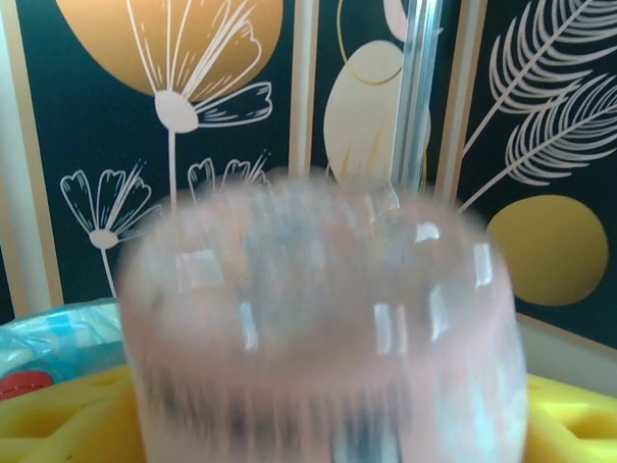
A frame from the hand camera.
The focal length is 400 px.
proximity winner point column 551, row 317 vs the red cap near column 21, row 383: red cap near column 21, row 383
